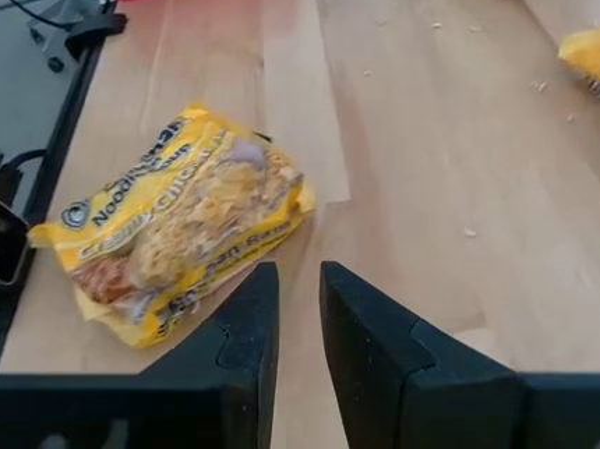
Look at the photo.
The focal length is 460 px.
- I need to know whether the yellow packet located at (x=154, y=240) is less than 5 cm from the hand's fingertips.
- no
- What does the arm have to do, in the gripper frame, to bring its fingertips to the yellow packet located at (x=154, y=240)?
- 6.0 cm to the left, 3.6 cm down, 9.6 cm forward
